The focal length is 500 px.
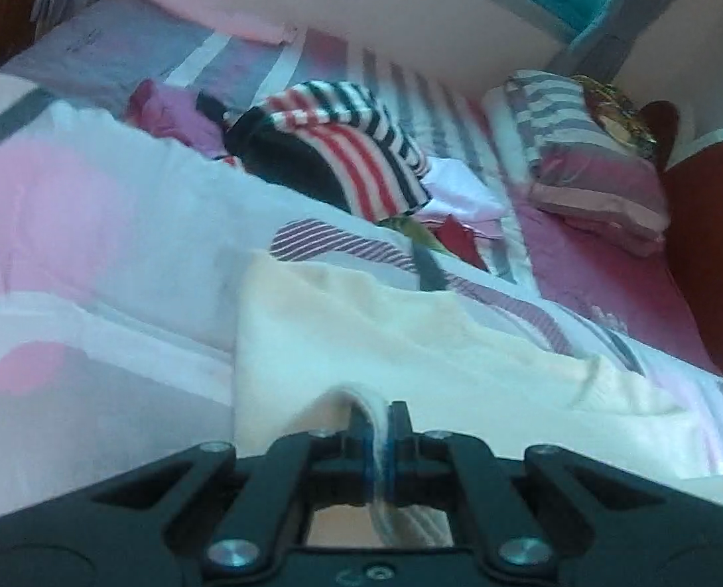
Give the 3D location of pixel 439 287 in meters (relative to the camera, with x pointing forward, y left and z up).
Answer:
(0.345, -0.055, 0.004)

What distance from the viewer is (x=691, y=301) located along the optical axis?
1332 millimetres

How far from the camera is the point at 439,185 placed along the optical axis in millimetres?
1000

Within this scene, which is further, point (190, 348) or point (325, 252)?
point (325, 252)

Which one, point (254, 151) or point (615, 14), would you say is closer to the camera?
point (254, 151)

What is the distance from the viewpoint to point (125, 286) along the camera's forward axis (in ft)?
0.717

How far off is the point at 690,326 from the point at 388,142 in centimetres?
112.0

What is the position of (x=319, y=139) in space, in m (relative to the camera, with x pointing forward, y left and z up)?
(0.727, 0.065, 0.235)

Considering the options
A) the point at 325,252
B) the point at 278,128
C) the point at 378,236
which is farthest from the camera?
the point at 278,128

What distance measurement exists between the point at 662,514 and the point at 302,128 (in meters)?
0.745

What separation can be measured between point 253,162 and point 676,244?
4.682 ft

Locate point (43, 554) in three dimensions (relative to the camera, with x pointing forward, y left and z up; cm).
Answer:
(5.2, 4.6, -3.7)

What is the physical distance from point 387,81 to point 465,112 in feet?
1.003

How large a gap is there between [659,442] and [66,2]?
1.893m

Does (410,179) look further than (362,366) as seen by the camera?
Yes

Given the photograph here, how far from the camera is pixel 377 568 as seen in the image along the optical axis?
59 millimetres

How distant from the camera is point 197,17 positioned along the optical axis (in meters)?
1.194

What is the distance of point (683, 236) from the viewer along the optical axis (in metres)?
1.416

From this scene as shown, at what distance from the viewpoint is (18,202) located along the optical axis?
0.217 metres

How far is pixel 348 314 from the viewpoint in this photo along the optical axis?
0.274m

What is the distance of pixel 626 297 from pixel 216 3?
4.793 feet

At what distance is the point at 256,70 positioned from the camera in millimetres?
1126

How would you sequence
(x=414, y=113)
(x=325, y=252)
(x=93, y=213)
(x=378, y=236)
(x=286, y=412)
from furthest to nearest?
(x=414, y=113), (x=378, y=236), (x=325, y=252), (x=93, y=213), (x=286, y=412)
